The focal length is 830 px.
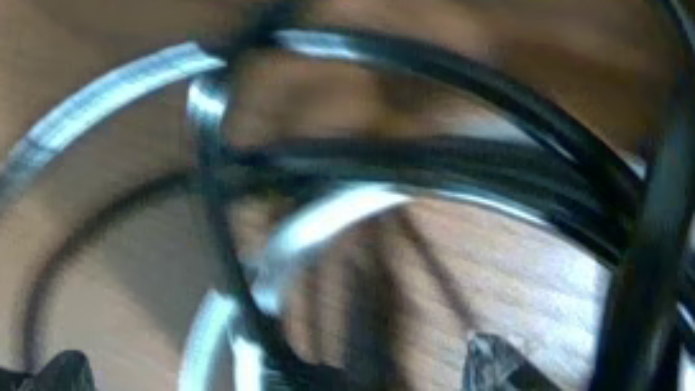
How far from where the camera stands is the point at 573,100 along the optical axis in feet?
0.36

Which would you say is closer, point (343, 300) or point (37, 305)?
point (343, 300)

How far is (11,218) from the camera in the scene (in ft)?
0.81

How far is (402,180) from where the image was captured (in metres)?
0.13

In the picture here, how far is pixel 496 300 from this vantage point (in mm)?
130

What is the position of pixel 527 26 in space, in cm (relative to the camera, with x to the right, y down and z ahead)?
(2.4, -2.3, 11.2)

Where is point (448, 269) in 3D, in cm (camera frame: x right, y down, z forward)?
(1.5, 1.1, 13.5)

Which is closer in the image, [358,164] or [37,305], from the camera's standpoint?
[358,164]

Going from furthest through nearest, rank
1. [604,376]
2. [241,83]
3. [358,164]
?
[241,83], [358,164], [604,376]

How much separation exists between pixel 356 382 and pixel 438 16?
72mm

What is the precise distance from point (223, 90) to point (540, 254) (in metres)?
0.07

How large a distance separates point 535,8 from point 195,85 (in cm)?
7.5

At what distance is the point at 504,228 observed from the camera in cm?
12.5

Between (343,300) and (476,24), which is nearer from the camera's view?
(476,24)

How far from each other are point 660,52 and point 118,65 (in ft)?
0.39

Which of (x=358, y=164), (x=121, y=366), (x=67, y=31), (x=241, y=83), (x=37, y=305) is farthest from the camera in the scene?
(x=37, y=305)

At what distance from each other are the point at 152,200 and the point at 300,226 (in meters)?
0.06

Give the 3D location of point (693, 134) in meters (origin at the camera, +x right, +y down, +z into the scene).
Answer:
(0.039, -0.007, 0.099)

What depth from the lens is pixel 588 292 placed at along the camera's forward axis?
11.9cm

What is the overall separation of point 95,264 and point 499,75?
0.457ft

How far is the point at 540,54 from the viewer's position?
4.42 inches

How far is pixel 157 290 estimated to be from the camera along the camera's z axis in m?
0.20

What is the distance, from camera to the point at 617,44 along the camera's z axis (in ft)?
0.34
